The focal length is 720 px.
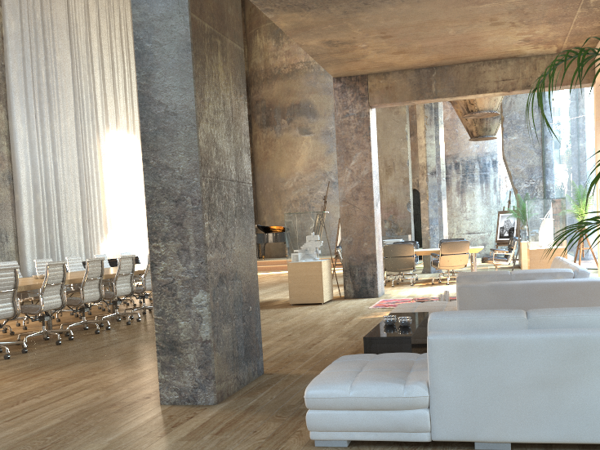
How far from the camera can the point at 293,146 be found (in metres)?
26.8

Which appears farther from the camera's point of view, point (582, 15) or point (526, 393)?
point (582, 15)

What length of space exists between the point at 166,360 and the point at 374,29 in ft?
20.3

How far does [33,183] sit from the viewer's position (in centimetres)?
1718

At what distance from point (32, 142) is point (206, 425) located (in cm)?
1428

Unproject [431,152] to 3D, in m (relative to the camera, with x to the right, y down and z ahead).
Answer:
(3.33, -1.82, 18.36)

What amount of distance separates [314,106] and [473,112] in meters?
10.9

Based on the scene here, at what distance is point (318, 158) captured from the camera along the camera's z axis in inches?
1049

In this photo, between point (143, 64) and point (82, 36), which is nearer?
point (143, 64)

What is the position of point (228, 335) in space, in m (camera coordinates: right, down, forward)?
(-0.54, 0.84, 5.41)

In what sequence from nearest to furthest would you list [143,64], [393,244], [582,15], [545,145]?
1. [143,64]
2. [582,15]
3. [393,244]
4. [545,145]

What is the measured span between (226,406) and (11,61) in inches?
554

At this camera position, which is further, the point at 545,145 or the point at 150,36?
the point at 545,145

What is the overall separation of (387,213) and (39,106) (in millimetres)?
9152

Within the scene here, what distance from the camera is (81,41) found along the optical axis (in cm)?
1971

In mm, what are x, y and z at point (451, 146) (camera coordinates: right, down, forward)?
(5317, -2716, 25353)

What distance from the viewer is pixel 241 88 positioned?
19.9 feet

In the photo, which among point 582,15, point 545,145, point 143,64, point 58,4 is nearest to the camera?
point 143,64

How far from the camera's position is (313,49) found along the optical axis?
1070cm

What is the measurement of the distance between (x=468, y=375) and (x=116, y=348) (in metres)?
5.45

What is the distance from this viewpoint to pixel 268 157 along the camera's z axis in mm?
27515

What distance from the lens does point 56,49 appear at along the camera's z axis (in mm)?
18531

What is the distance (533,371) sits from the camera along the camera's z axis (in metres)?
3.61
